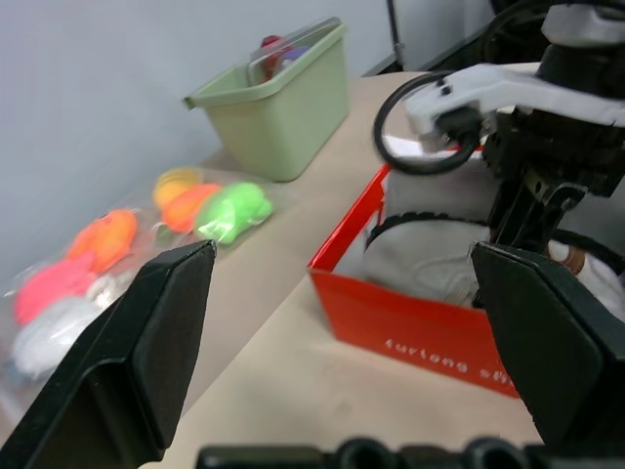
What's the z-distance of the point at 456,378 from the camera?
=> About 24.9 centimetres
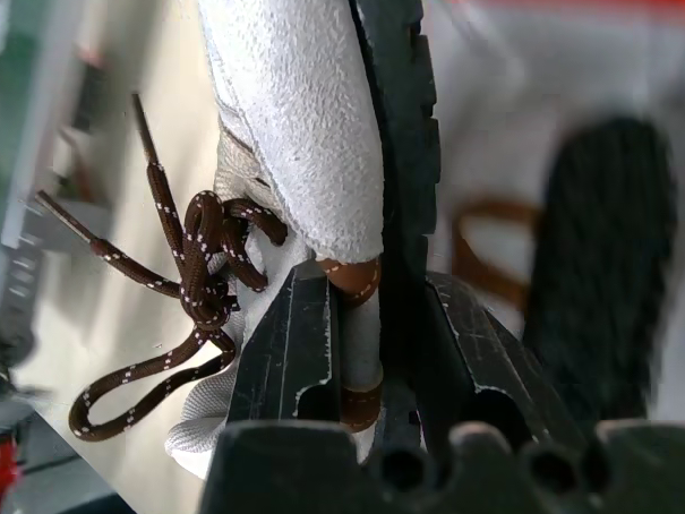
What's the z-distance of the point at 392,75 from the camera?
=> About 6.8 centimetres
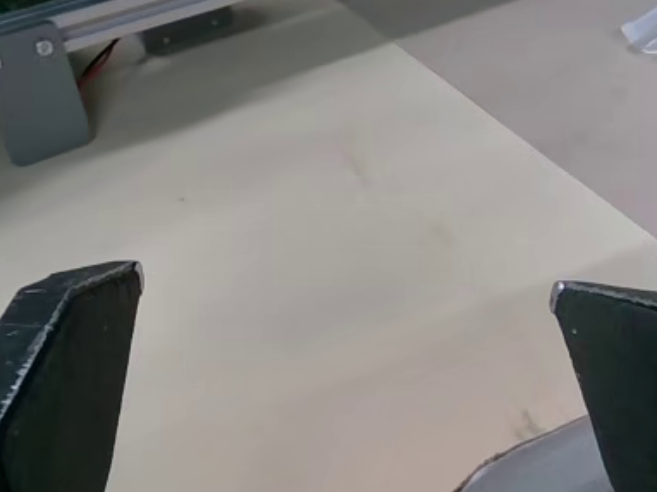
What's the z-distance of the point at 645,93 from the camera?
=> About 35.3 centimetres
